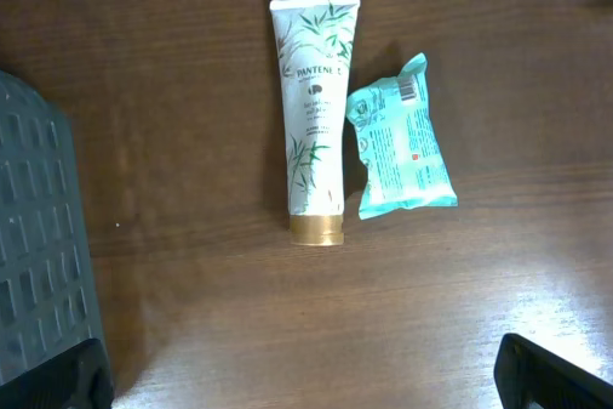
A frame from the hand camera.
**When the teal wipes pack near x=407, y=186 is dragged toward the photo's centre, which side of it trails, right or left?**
Right.

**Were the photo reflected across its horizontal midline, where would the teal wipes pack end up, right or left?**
Right.

